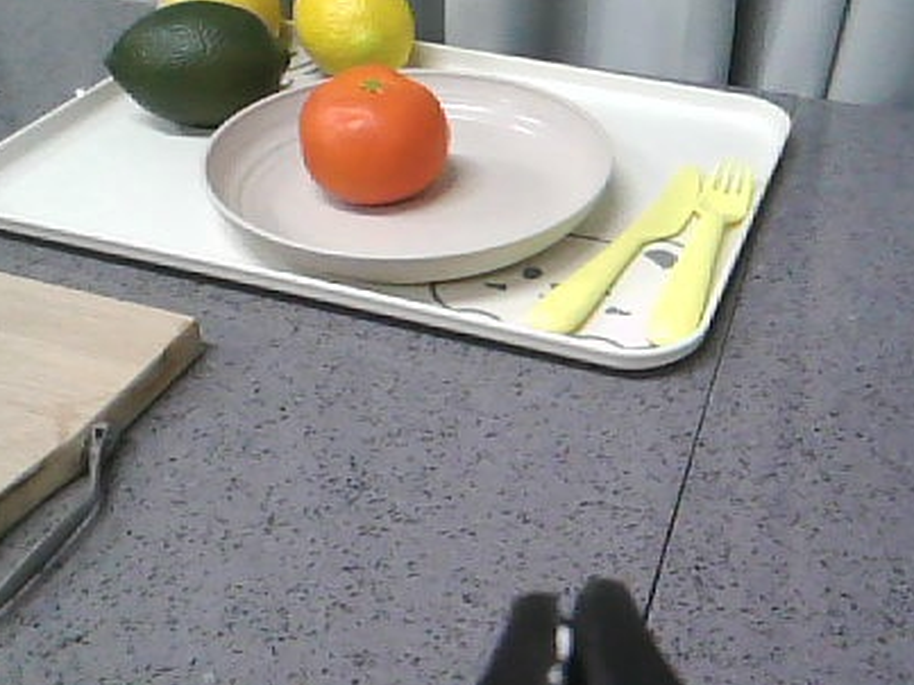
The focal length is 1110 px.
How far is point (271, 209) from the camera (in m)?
0.546
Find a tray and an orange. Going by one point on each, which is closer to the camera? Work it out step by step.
Tray: pixel (103, 178), depth ~ 57.1 cm
Orange: pixel (370, 125), depth ~ 51.7 cm
Depths: 51.7 < 57.1
Answer: orange
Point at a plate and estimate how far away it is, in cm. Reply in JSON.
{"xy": [531, 159], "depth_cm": 59.3}
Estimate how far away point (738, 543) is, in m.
0.384
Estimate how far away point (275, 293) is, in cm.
50.0
